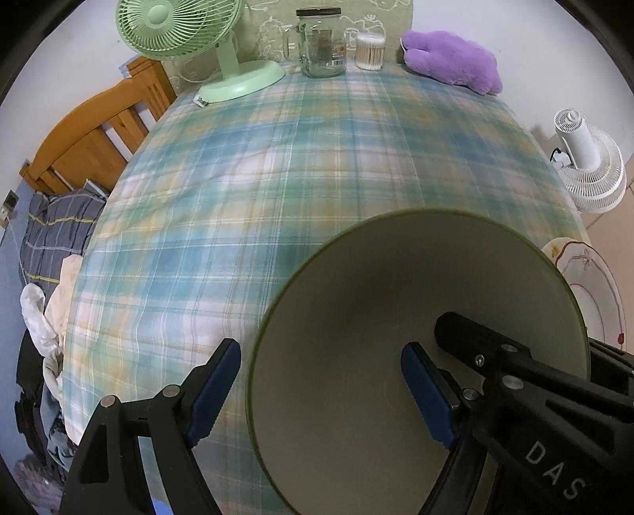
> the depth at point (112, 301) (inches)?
7.1 in
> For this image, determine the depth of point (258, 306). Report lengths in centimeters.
17.4 cm
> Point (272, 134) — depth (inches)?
9.9 in
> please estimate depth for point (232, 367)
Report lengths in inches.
4.0 in
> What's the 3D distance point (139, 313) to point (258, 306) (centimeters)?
12.0 cm
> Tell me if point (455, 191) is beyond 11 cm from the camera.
Yes
